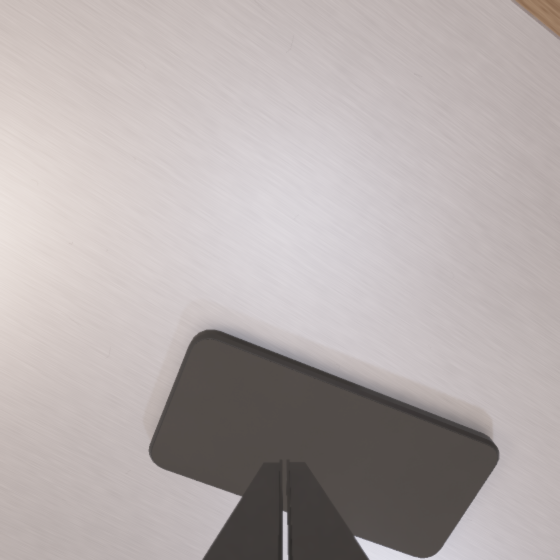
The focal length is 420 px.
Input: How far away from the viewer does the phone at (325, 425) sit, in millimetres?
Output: 199 mm.
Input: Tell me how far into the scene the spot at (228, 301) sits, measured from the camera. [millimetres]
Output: 191 mm.
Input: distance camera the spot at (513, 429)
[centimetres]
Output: 20.8 cm.
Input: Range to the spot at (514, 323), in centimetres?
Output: 19.3 cm.
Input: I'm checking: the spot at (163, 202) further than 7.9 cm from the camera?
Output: Yes.
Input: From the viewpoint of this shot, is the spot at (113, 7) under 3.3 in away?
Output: No.
